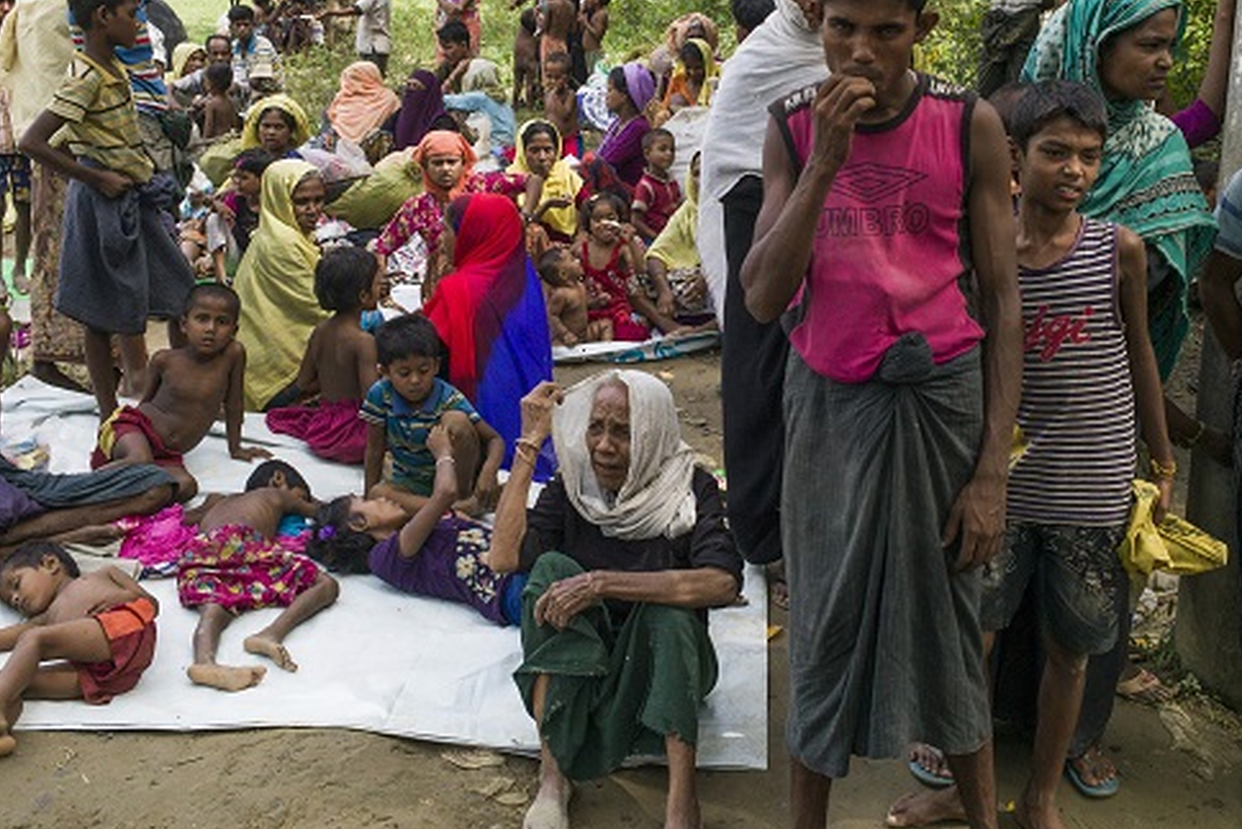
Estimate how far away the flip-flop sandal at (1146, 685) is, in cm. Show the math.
Endpoints: (1120, 679), (1172, 697)
Actual size ≈ 14.1 cm
Size in the image = √((1172 - 1120)² + (697 - 679)²) = 55 px
Focal length ≈ 1420 px
Depth = focal length · actual size / size in the image = 1420 · 14.1 / 55 = 364.0 cm
